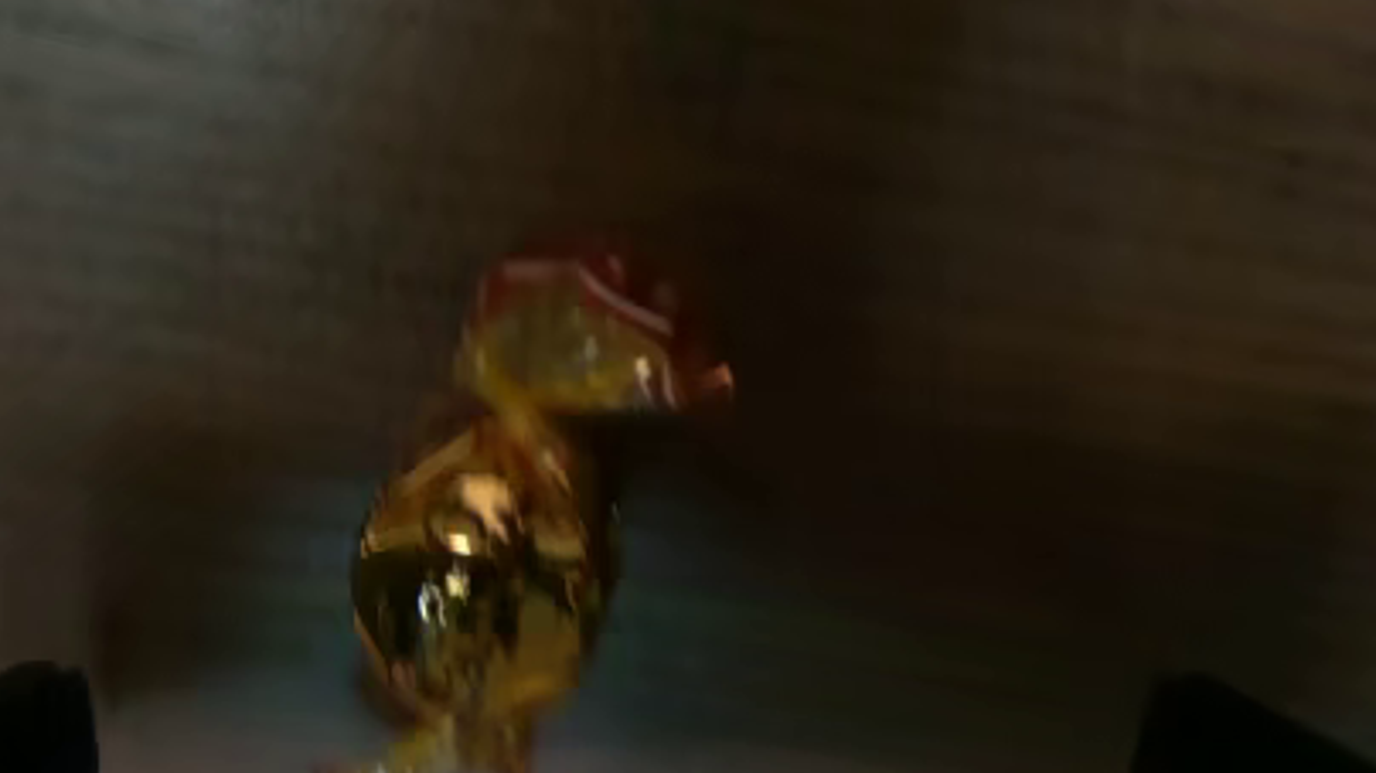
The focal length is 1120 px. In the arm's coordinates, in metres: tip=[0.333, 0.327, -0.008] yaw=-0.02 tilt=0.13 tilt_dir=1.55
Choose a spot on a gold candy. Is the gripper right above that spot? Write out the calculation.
Gold candy: pixel (488, 570)
Going straight down, the gripper lands at: (631, 647)
Error right in the image ≈ -0.011 m
Error up in the image ≈ 0.019 m
Image right, in the arm's axes = (cos(yaw), sin(yaw)) = (cos(-0.02), sin(-0.02)) = (1.000, -0.020)
Image up, in the arm's axes = (-sin(yaw), cos(yaw)) = (0.020, 1.000)
Move = error right × image right + error up × image up = -0.011 × (1.000, -0.020) + 0.019 × (0.020, 1.000) = (-0.011, 0.019) m
New position = tip + move = (0.333, 0.327) + (-0.011, 0.019) = (0.322, 0.346) m
Distance to move = √((-0.011)² + 0.019²) = 0.022 m
Lined up (within 0.02 m)? 0.022 ≥ 0.02, so no
